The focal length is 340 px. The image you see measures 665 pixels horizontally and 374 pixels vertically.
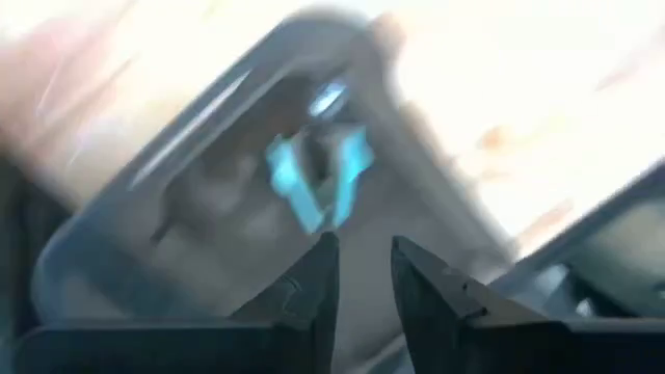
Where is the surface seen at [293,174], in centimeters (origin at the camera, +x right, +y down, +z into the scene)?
(-2.6, -1.0, 20.9)

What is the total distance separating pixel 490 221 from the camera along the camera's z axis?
263 millimetres

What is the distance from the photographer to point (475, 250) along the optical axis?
270mm

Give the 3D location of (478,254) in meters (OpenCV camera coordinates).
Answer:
(0.116, 0.052, 0.271)

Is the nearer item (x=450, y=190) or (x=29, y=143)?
(x=29, y=143)

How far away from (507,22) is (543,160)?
0.106m

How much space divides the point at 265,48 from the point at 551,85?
195 mm

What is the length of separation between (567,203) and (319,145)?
21.3 centimetres

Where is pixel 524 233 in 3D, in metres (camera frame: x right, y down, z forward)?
(0.155, 0.035, 0.274)

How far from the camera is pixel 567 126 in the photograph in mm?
247

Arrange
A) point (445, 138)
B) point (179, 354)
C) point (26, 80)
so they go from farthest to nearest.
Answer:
point (445, 138) → point (26, 80) → point (179, 354)

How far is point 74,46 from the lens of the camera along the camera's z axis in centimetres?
17.3

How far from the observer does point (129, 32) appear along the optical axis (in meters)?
0.176

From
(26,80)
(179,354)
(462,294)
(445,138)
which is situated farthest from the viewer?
(445,138)

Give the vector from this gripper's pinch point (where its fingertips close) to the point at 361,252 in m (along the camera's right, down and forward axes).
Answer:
(0.009, 0.027, 0.138)

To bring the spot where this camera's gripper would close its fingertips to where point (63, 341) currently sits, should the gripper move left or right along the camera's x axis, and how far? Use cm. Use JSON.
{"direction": "left", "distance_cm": 3.7}

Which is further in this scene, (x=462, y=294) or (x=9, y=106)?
(x=9, y=106)

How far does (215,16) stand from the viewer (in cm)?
18.0

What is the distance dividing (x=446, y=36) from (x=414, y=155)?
0.077 meters

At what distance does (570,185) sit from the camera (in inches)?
10.46

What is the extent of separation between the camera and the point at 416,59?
0.208 m

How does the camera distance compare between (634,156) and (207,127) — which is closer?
(207,127)

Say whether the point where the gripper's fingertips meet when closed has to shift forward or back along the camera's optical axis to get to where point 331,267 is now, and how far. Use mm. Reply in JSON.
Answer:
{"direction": "back", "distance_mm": 30}

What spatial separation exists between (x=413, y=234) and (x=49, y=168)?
9.24 inches

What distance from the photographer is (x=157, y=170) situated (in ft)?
0.630

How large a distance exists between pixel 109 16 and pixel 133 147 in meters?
0.069

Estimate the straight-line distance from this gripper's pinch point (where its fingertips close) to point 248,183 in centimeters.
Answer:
11.6
